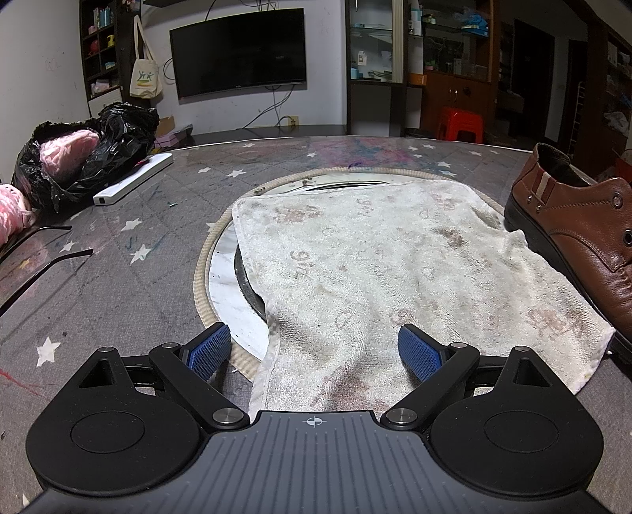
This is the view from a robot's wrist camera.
Tell me which of the surface at (290, 141) and the surface at (108, 99) sits nearer to the lens. Reply in plain English. Between the surface at (290, 141) and the surface at (108, 99), the one more in the foreground is the surface at (290, 141).
Tell me which of the surface at (324, 244) and the surface at (300, 114) sits nearer to the lens. Reply in plain English. Between the surface at (324, 244) and the surface at (300, 114), the one more in the foreground is the surface at (324, 244).
Tell me which of the surface at (486, 140) and the surface at (524, 250) sits nearer to the lens. Reply in plain English. Between the surface at (486, 140) and the surface at (524, 250), the one more in the foreground is the surface at (524, 250).
Need depth of the surface at (127, 324) from the camera. In inches, please. Reply in plain English. Judging by eye, the surface at (127, 324) is 6.4 inches from the camera.
how far away is the surface at (127, 324) from the surface at (524, 250)
In inches, please. Reply in plain English. A string stretched from the surface at (524, 250) to the surface at (127, 324) would measure 12.2 inches.
